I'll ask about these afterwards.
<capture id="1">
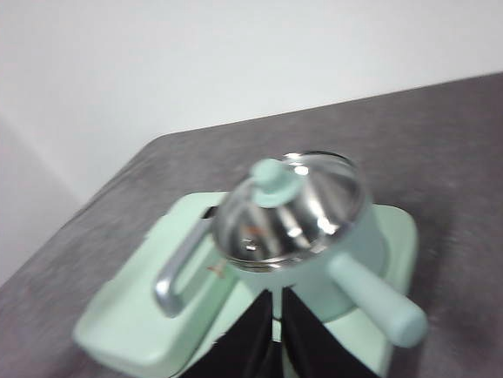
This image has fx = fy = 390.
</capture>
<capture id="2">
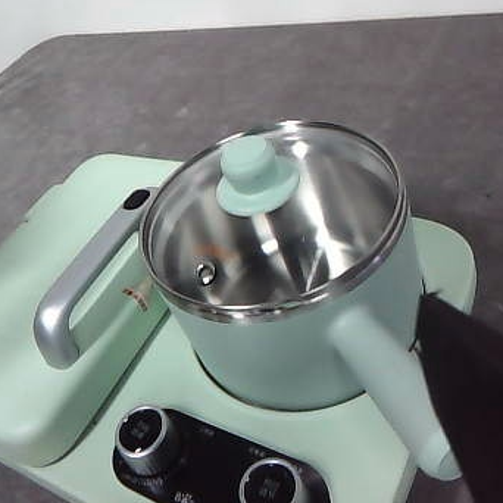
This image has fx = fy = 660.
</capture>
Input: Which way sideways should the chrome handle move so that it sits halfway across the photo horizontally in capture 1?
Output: Right
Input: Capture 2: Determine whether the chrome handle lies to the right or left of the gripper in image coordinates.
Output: Left
